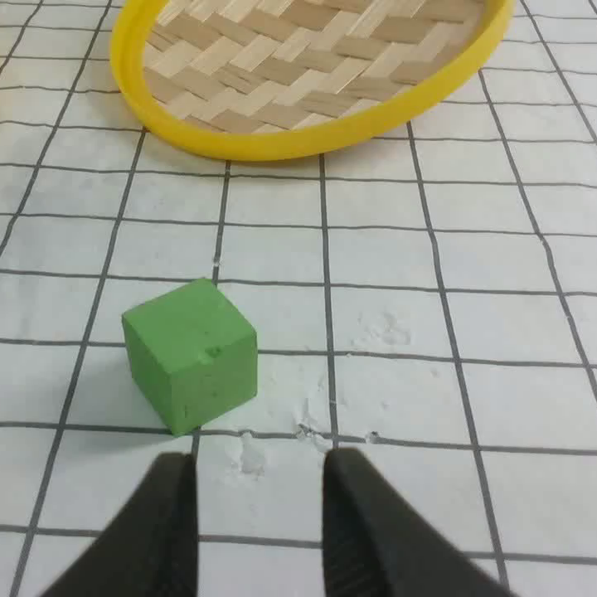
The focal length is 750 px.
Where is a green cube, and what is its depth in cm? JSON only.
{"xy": [191, 355], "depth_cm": 22.6}
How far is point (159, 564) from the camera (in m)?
0.079
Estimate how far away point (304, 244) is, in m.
0.314
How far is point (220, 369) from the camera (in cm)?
23.5
